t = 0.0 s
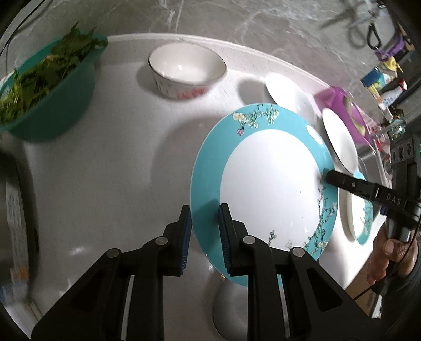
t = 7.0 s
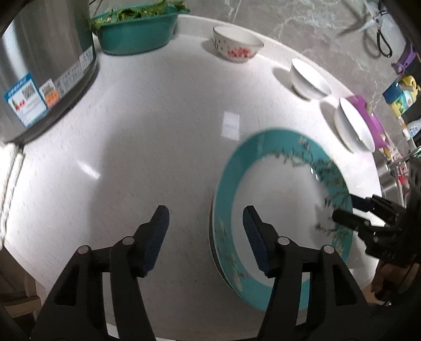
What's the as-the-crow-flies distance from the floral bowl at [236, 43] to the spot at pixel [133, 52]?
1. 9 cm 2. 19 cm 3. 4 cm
2. 19 cm
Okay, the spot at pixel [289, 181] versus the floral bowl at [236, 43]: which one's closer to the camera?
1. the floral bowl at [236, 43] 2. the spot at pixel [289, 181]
2. the spot at pixel [289, 181]
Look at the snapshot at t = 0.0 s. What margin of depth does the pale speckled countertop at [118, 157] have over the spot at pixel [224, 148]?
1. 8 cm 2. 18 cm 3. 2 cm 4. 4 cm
4. 4 cm
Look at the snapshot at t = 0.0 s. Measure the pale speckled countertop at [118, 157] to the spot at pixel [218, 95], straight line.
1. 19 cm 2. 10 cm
1. 19 cm
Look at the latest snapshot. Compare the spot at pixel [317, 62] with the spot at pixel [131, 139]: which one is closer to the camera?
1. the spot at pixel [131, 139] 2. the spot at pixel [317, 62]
1. the spot at pixel [131, 139]
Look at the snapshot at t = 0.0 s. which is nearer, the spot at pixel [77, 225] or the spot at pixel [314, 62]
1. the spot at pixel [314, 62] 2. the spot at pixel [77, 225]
2. the spot at pixel [77, 225]
